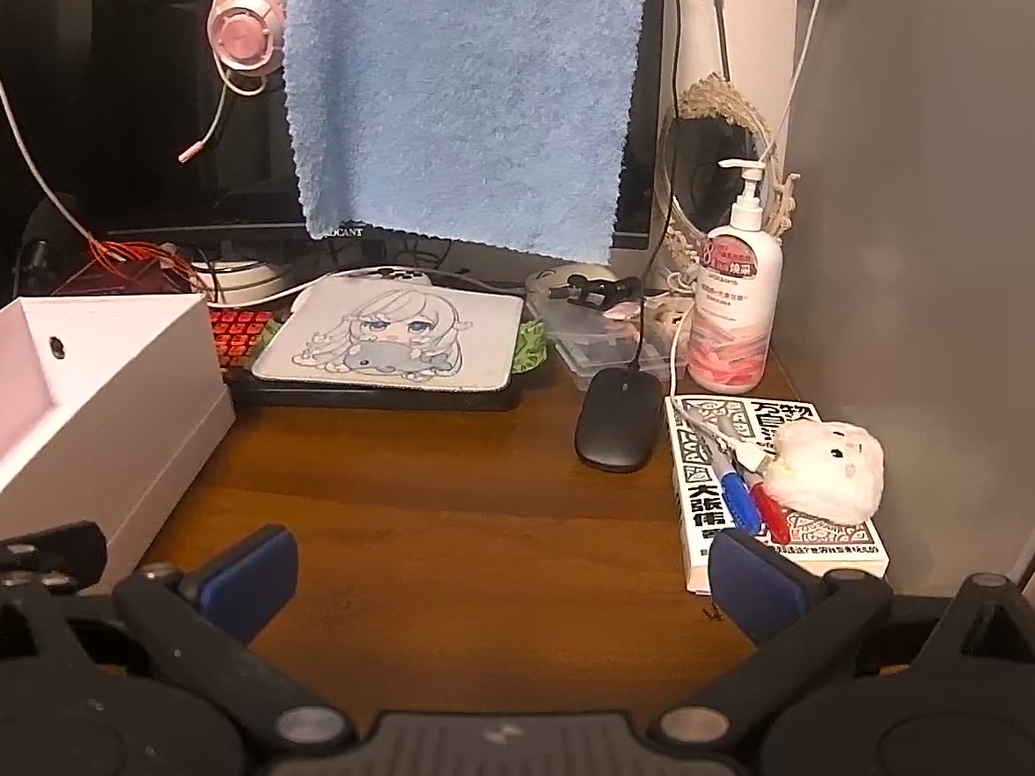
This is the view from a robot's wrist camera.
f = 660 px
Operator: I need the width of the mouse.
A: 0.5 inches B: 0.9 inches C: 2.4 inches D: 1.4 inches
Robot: C
